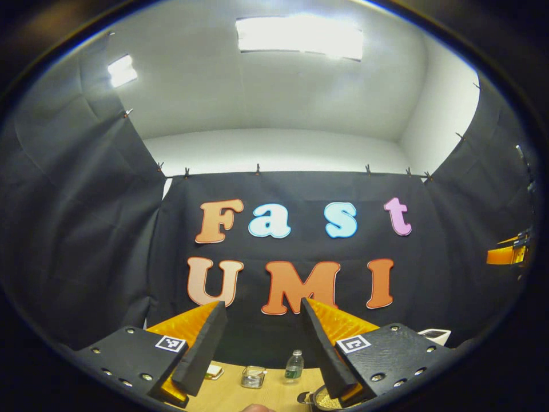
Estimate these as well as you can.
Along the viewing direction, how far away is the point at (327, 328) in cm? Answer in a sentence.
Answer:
The z-distance from the camera to the point at (327, 328) is 9.9 centimeters.
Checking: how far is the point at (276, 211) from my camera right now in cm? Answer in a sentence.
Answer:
Seen from the camera, the point at (276, 211) lies at a depth of 64.8 centimeters.
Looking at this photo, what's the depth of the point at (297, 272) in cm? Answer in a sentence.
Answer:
The photo places the point at (297, 272) at a depth of 53.7 centimeters.
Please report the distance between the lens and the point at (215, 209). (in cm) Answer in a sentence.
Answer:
The photo places the point at (215, 209) at a depth of 65.9 centimeters.
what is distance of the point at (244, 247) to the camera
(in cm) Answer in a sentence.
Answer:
Along the camera's viewing axis, the point at (244, 247) is 59.4 centimeters out.
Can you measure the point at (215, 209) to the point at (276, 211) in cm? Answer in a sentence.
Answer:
Measured in 3D, the distance from the point at (215, 209) to the point at (276, 211) is 22.6 centimeters.
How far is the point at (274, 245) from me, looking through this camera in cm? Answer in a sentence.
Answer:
As far as I can tell, the point at (274, 245) is 59.2 centimeters from the camera.
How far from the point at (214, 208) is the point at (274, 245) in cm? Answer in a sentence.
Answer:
From the point at (274, 245) to the point at (214, 208) it is 27.4 centimeters.
